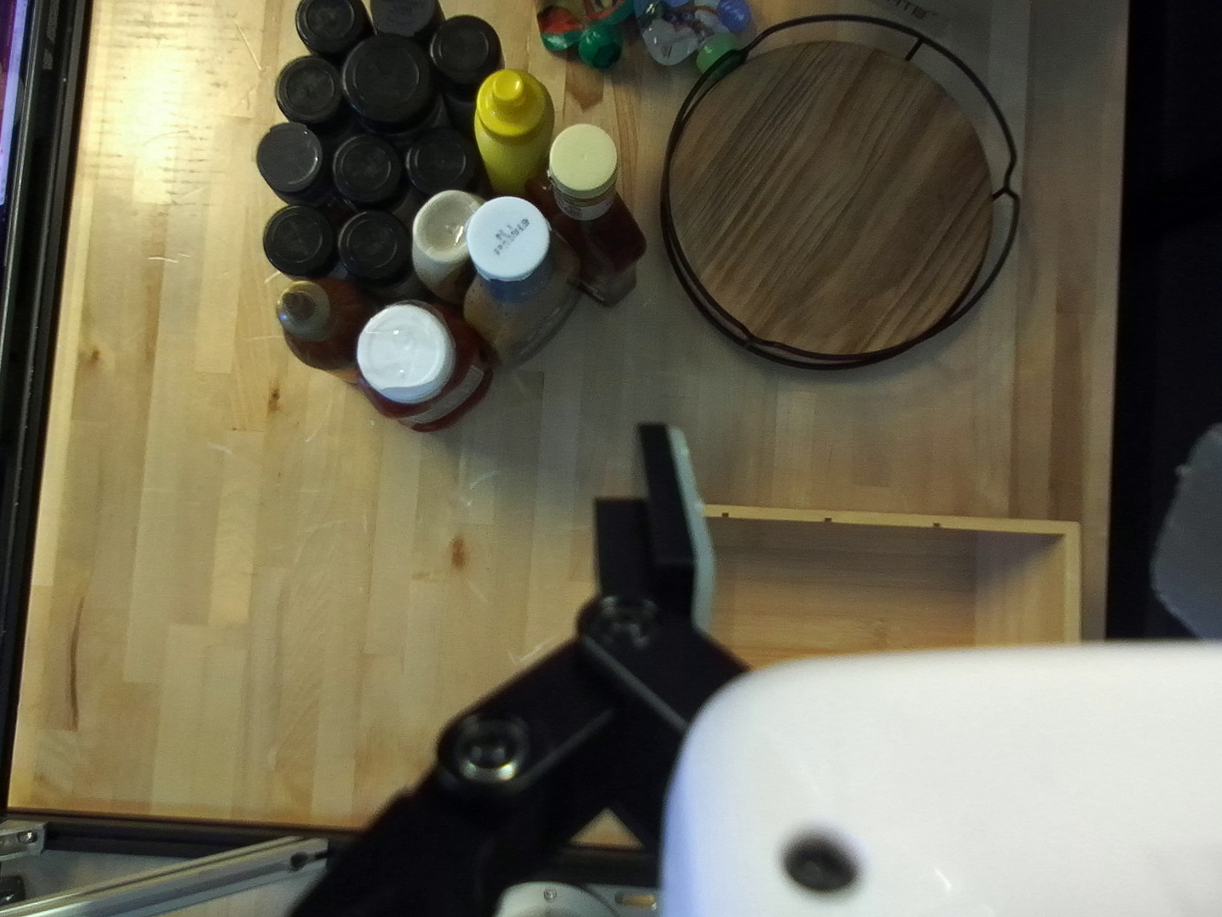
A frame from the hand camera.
If the white lid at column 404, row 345 were pushed a little toward the left edge of the frame, would it get farther from the centre?
(A) yes
(B) no
=> (A)
Is a small leftward camera yaw a good way to centre the white lid?
(A) no
(B) yes
=> (B)
With pixel rows counted downward from the top edge, which has the smaller row number, the yellow bottle at column 512, row 100 or the white lid?
(A) the white lid
(B) the yellow bottle
=> (B)
